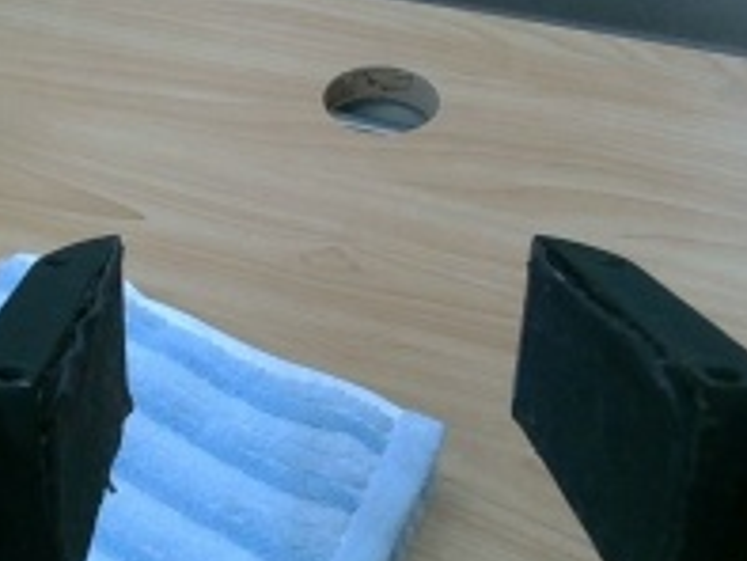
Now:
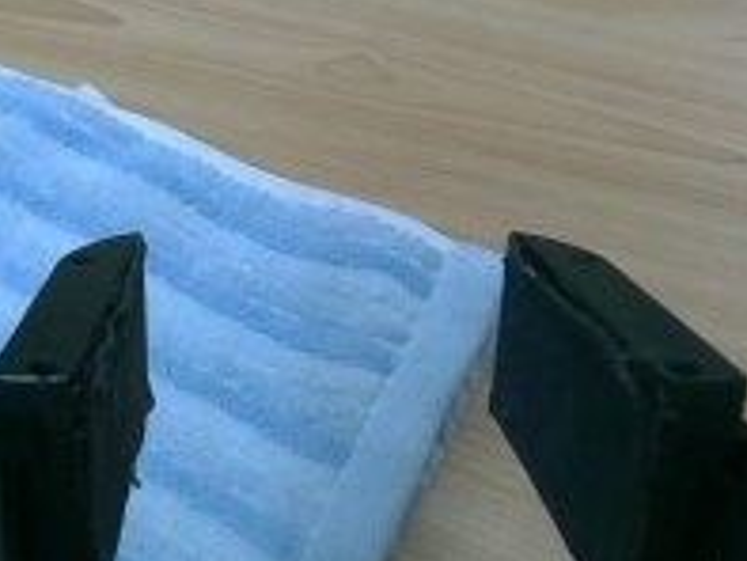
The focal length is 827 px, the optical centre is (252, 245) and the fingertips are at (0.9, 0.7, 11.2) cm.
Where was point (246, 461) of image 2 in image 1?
out of view
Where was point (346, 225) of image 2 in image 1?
[322, 396]
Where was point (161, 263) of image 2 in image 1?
[181, 423]
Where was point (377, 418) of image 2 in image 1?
[345, 546]
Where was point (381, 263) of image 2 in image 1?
[347, 427]
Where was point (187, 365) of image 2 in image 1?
[202, 504]
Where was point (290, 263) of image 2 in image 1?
[280, 424]
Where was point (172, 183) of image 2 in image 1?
[189, 360]
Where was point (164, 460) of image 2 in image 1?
out of view
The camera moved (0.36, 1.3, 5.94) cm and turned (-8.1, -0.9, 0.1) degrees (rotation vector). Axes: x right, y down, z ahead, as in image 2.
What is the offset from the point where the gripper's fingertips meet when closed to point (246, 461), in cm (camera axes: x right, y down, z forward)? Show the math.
In image 1: out of view, so can't triangulate
Depth ≈ 15.0 cm
Right of the camera = (x − centre x) × depth / focal length = (246 − 252) × 15.0 / 827 = -0.1 cm
Down from the camera = (y − centre y) × depth / focal length = (461 − 245) × 15.0 / 827 = 3.9 cm
From the fingertips = (right, down, depth) − fingertips = (-0.1, 3.9, 15.0) − (0.9, 0.7, 11.2) = (-1.0, 3.2, 3.8) cm
Would the fingertips close on that exact spot? no
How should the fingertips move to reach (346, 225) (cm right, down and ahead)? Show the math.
In image 1: (322, 396)
Lens distortion: small
With the camera's turn undone = (322, 396) rotated by (8.1, 0.9, -0.1) degrees = (334, 277)
Parallax in y = 277 − 225 = 52 px
Pixels from centre = 277 − 245 = 32 px
Depth = (focal length × move down − pixels from centre × move ahead) / parallax = (827 × 1.3 − 32 × 5.94) / 52 = (1075.1 − 190.08) / 52 = 885.02 / 52 = 17.0 cm
Right of the camera = (x − centre x) × depth / focal length = (346 − 252) × 17.0 / 827 = 1.9 cm
Down from the camera = (y − centre y) × depth / focal length = (225 − 245) × 17.0 / 827 = -0.4 cm
From the fingertips = (right, down, depth) − fingertips = (1.9, -0.4, 17.0) − (0.9, 0.7, 11.2) = (1.0, -1.1, 5.8) cm
Would the fingertips close on that exact spot? no
